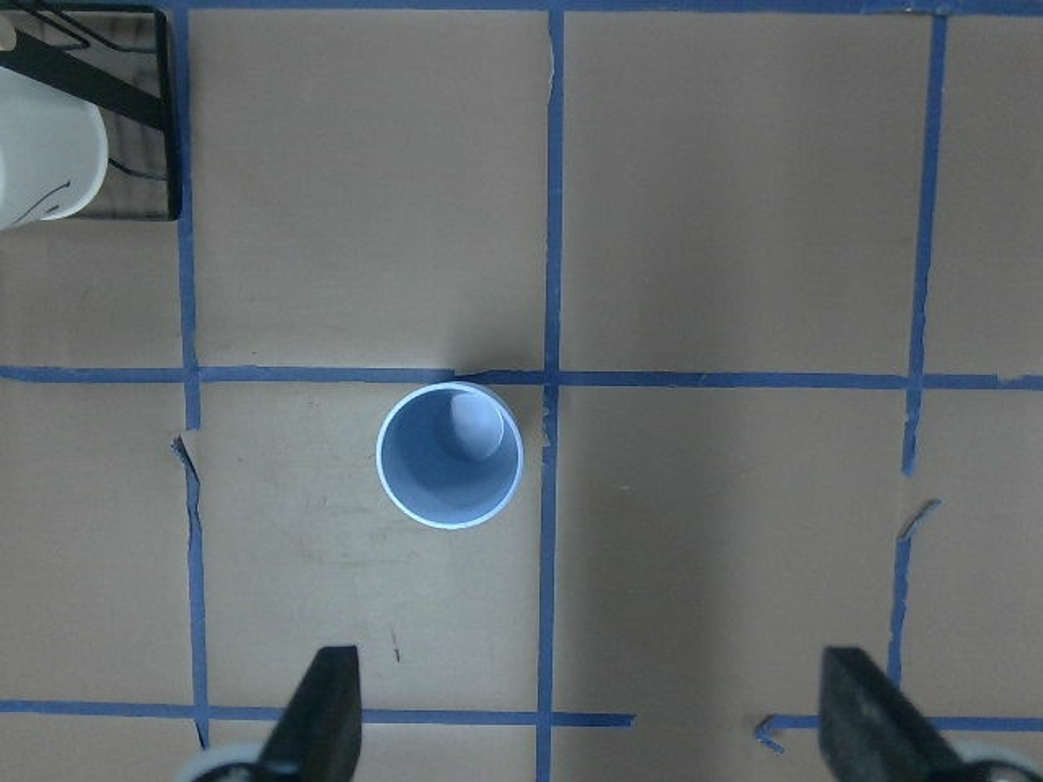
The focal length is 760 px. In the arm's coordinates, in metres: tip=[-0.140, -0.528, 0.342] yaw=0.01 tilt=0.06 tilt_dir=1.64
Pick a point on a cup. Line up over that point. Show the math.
Cup: pixel (450, 455)
Going straight down, the gripper lands at: (550, 450)
Error right in the image ≈ -0.068 m
Error up in the image ≈ -0.001 m
Image right, in the arm's axes = (cos(yaw), sin(yaw)) = (cos(0.01), sin(0.01)) = (1.000, 0.010)
Image up, in the arm's axes = (-sin(yaw), cos(yaw)) = (-0.010, 1.000)
Move = error right * image right + error up * image up = -0.068 * (1.000, 0.010) + (-0.001) * (-0.010, 1.000) = (-0.068, -0.002) m
Target = tip + move = (-0.140, -0.528) + (-0.068, -0.002) = (-0.208, -0.530) m
Distance to move = sqrt((-0.068)^2 + (-0.002)^2) = 0.068 m
Already lined up (within 0.02 m)? 0.068 >= 0.02, so no
